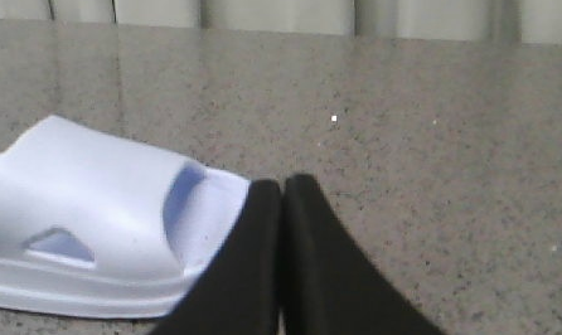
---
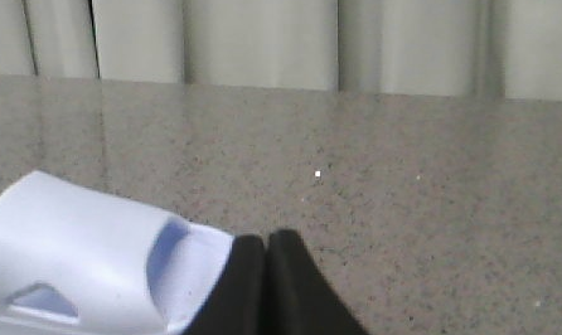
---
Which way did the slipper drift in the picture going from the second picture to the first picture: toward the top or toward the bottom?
toward the top
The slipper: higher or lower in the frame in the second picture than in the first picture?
lower
